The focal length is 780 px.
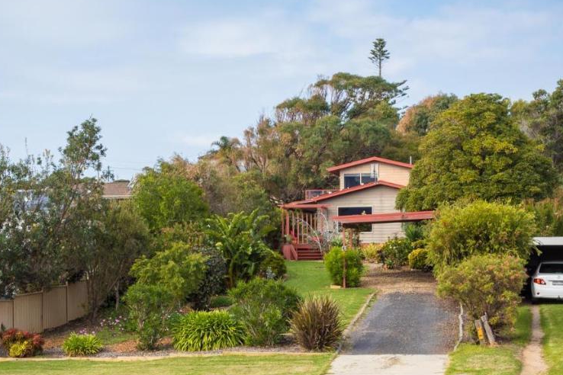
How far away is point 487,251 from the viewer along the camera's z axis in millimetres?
22213

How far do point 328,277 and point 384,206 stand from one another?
12.4 meters

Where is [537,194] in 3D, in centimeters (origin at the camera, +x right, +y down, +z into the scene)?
(1019, 32, 3196)

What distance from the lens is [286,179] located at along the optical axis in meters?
56.5

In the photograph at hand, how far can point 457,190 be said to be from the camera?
32.1 m

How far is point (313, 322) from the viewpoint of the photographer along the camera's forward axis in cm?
1800

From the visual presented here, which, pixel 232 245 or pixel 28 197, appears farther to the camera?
pixel 232 245

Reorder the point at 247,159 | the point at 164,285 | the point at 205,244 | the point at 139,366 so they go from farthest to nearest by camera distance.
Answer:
the point at 247,159, the point at 205,244, the point at 164,285, the point at 139,366

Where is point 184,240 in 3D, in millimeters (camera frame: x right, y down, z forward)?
(-3730, 2031, 29564)

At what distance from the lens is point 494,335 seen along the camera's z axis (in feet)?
60.7

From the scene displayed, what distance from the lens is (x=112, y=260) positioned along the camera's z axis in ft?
86.6

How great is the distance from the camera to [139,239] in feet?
88.4

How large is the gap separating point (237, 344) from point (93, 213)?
814 centimetres

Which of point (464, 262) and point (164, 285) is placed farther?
point (164, 285)

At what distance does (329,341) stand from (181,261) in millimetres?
7574

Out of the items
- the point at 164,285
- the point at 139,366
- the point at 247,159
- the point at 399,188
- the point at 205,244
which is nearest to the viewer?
the point at 139,366

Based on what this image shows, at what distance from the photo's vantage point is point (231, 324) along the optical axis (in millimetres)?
20045

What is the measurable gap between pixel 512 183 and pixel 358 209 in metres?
12.7

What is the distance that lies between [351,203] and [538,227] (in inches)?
636

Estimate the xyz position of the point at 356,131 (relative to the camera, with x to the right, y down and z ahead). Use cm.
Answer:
(547, -409, 5798)

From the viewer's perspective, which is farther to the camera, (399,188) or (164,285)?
(399,188)

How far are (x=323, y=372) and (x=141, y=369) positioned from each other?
4.33m

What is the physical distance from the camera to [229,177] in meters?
51.6
